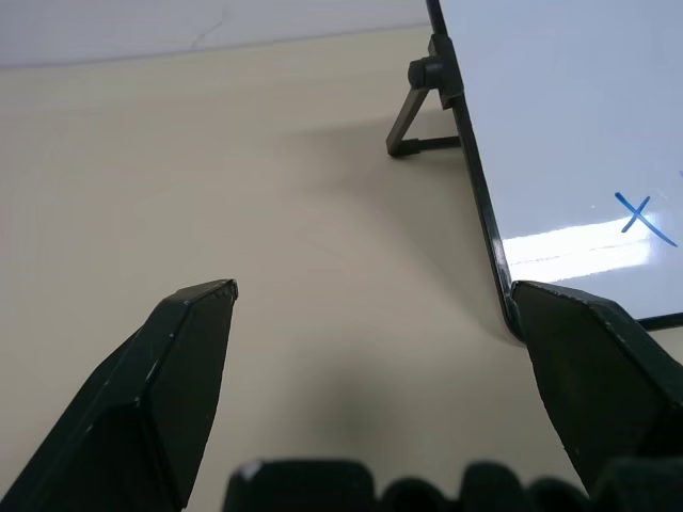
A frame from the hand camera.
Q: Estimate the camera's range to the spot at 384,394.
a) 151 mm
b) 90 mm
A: a) 151 mm
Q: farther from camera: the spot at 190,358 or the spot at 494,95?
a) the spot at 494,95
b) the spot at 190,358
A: a) the spot at 494,95
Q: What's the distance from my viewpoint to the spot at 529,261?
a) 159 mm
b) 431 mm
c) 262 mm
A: a) 159 mm
